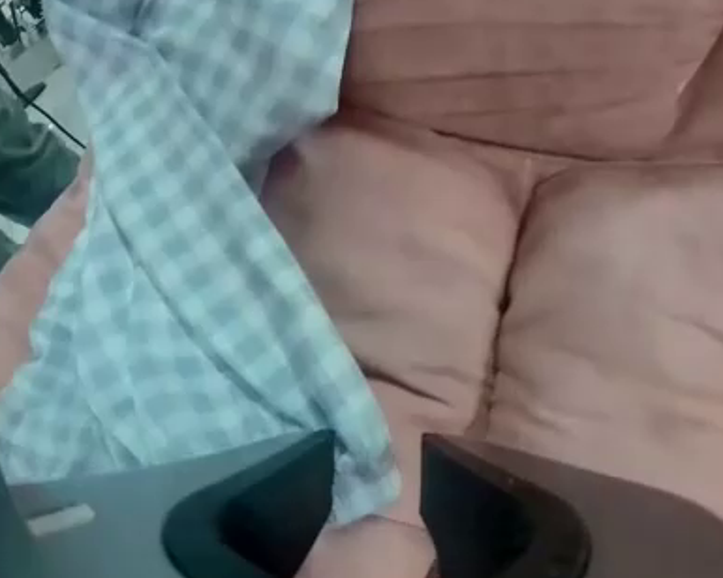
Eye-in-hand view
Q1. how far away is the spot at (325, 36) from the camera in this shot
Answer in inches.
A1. About 4.3in.

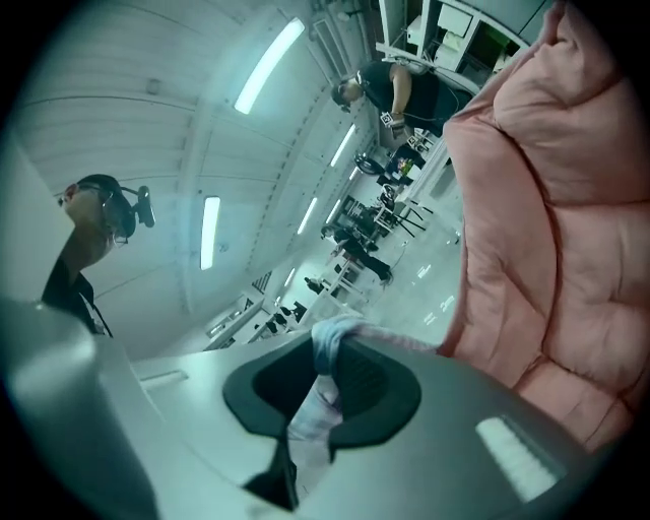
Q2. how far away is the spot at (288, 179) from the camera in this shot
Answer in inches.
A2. About 114.7in.

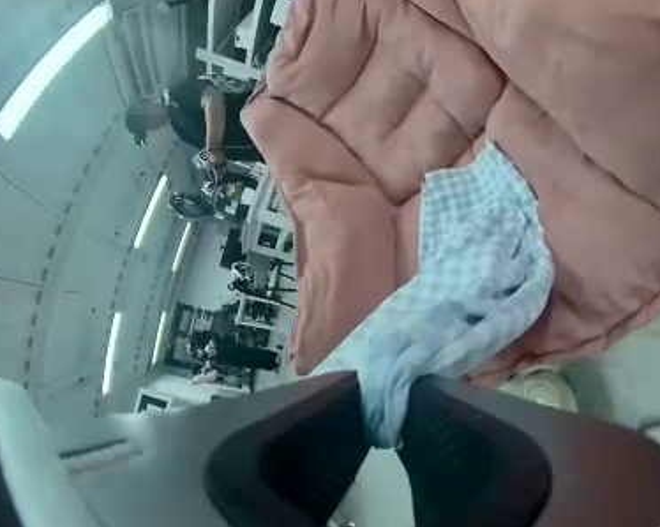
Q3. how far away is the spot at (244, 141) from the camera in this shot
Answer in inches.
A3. About 61.1in.

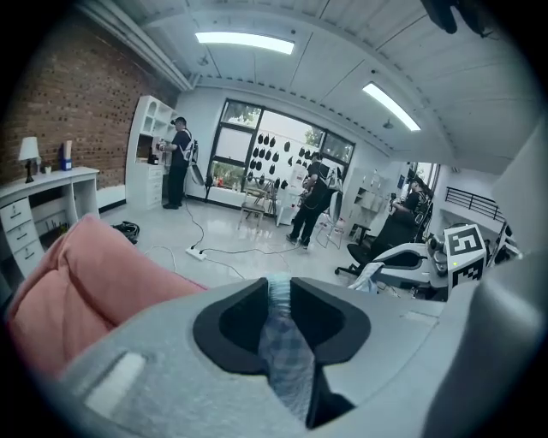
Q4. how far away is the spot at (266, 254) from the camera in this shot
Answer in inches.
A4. About 68.0in.

